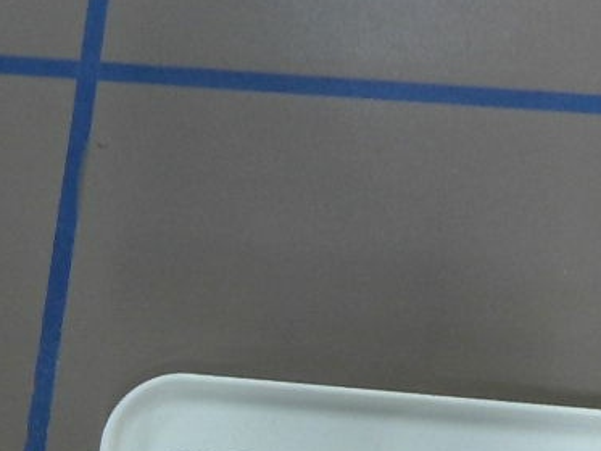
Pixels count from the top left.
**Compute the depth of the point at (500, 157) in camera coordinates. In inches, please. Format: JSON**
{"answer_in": 14.2}

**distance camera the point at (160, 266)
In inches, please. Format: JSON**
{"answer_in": 14.0}

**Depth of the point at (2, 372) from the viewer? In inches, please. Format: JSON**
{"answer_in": 13.7}

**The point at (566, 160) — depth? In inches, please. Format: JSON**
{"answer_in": 14.2}

